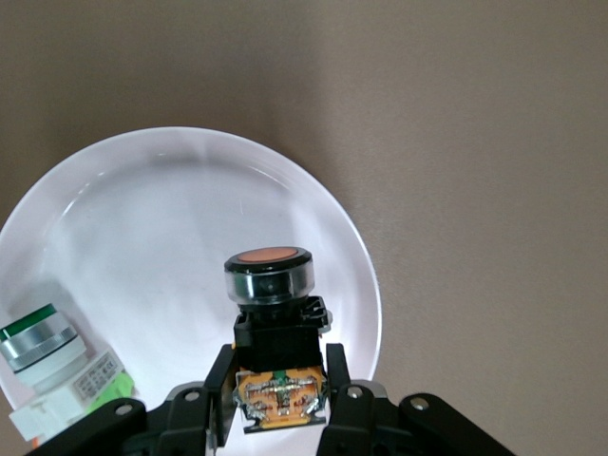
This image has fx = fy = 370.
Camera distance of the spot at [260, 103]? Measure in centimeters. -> Somewhere near 17.7 cm.
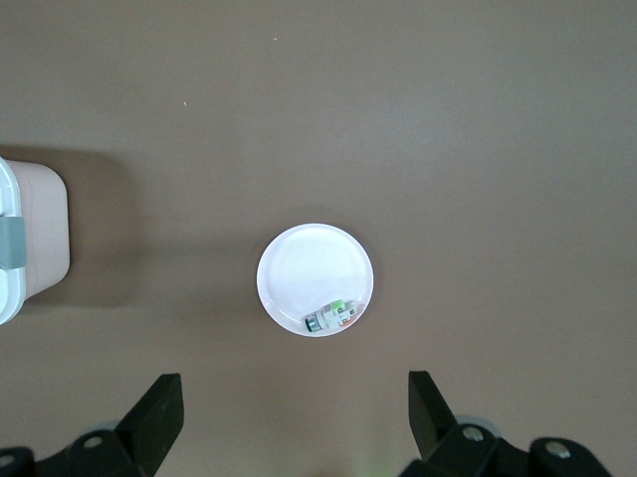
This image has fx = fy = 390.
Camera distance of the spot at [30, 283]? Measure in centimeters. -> Somewhere near 51.6 cm.
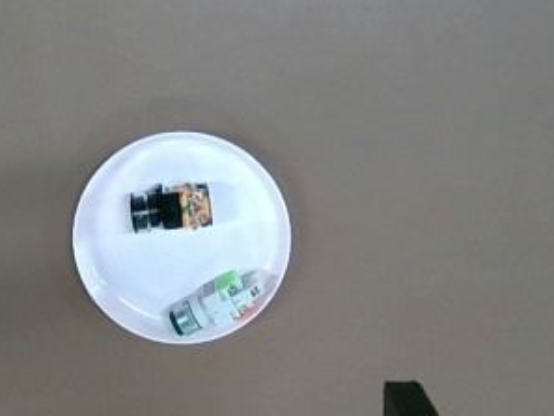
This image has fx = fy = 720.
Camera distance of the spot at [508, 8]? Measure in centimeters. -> Somewhere near 61.6 cm.
